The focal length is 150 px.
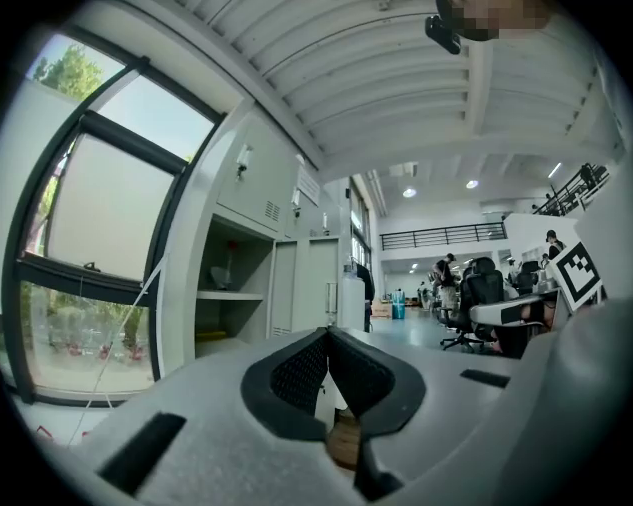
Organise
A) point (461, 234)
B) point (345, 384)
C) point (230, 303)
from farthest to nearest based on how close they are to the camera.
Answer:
point (461, 234) > point (230, 303) > point (345, 384)

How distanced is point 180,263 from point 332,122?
73.26 inches

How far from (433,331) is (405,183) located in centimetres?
503.8

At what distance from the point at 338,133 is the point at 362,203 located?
4.467 meters

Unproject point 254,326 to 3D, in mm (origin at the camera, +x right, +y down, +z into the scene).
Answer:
(-243, 288, 536)

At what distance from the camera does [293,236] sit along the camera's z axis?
643mm

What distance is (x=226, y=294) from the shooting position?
0.421 meters

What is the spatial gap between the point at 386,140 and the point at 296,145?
41.39 inches

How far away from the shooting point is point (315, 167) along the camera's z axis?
5.891ft

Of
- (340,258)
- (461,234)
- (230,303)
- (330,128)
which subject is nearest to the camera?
(340,258)

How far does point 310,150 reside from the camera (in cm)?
154.9

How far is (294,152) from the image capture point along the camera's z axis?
1.437 metres

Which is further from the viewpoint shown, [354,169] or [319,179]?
[319,179]

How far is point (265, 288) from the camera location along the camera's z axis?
0.549 metres

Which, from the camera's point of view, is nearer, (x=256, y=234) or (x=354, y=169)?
(x=256, y=234)

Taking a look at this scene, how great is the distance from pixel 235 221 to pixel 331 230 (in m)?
0.671

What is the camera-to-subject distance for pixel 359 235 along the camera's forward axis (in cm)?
451.3

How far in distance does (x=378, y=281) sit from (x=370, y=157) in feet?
14.712

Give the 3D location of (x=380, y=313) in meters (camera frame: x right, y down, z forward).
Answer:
(1.823, 1.738, 3.954)

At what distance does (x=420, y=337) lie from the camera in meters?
2.161

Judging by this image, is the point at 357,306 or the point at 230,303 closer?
the point at 230,303

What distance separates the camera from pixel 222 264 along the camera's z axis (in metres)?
0.667

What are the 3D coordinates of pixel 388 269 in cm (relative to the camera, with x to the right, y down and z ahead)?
(319.0, 73.6, 629.0)
